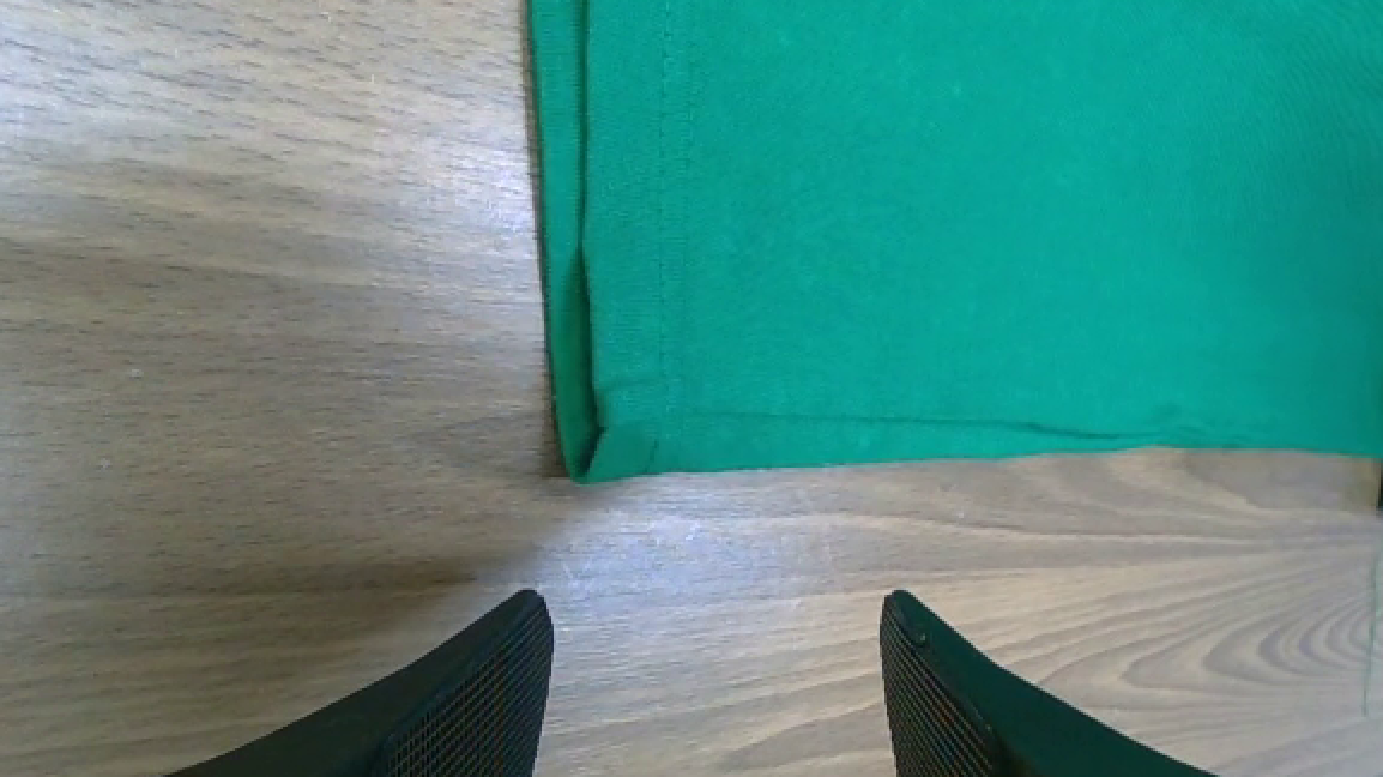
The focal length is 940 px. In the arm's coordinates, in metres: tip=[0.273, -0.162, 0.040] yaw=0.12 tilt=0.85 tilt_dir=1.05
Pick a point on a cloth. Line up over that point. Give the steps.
Cloth: at (916, 185)
Where the gripper would land: (614, 549)
Error right in the image ≈ 0.071 m
Error up in the image ≈ 0.068 m
Image right, in the arm's axes = (cos(yaw), sin(yaw)) = (cos(0.12), sin(0.12)) = (0.993, 0.120)
Image up, in the arm's axes = (-sin(yaw), cos(yaw)) = (-0.120, 0.993)
Move = error right × image right + error up × image up = 0.071 × (0.993, 0.120) + 0.068 × (-0.120, 0.993) = (0.062, 0.076) m
Target = tip + move = (0.273, -0.162) + (0.062, 0.076) = (0.335, -0.086) m
Length of the move = √(0.062² + 0.076²) = 0.098 m
Lined up to begin with (within 0.02 m)? 0.098 ≥ 0.02, so no
